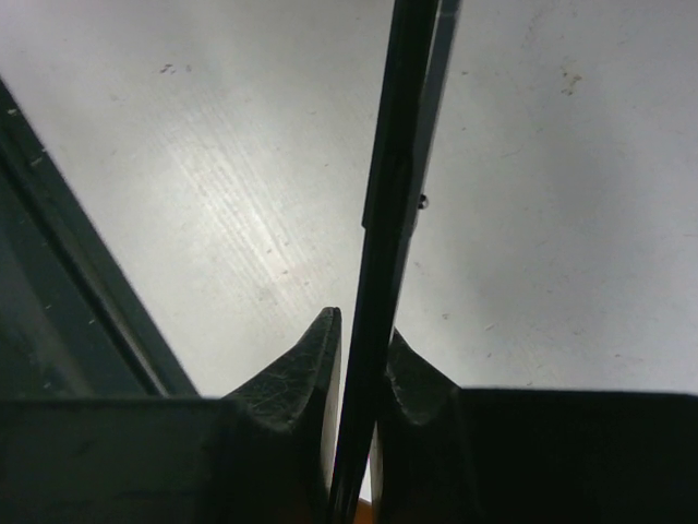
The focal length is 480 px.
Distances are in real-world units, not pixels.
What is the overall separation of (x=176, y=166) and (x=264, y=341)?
144 millimetres

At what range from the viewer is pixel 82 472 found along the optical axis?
0.101 feet

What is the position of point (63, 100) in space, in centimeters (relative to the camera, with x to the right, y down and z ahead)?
(-20.7, -11.7, 34.7)

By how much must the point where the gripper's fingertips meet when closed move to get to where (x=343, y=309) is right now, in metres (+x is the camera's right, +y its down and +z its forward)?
(-0.005, 0.017, 0.206)

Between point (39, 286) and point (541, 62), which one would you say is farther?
point (39, 286)

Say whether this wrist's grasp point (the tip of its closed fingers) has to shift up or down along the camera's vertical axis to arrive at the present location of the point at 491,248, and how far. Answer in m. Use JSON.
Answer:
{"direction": "up", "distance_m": 0.028}

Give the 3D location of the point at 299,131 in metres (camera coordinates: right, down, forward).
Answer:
(-0.035, -0.093, 0.339)

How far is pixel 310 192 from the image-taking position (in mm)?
344

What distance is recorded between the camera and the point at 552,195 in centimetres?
33.4

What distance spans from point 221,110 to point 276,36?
6.5 centimetres

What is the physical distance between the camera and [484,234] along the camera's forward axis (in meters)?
0.34

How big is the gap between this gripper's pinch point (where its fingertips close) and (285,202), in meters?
0.21

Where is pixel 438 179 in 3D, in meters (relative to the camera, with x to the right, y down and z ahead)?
(0.065, -0.059, 0.337)

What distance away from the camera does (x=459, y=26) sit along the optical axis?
1.062 feet

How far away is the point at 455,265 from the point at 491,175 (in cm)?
7.0

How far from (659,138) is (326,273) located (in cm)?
25.5

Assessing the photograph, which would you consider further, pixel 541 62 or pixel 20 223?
pixel 20 223

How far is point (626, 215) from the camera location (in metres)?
0.33

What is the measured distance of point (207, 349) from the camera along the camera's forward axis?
362mm

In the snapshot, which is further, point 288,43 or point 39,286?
point 39,286

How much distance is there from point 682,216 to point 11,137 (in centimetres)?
49.4

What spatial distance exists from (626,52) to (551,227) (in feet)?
0.43

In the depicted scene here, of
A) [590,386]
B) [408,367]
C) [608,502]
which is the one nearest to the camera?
[608,502]

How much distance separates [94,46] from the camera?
1.117 ft

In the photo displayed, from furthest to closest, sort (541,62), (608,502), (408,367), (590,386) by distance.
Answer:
(590,386) > (541,62) > (408,367) > (608,502)

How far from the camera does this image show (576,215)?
1.098 ft

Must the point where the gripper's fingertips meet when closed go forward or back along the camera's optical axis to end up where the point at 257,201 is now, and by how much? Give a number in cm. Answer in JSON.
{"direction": "forward", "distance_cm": 19.7}
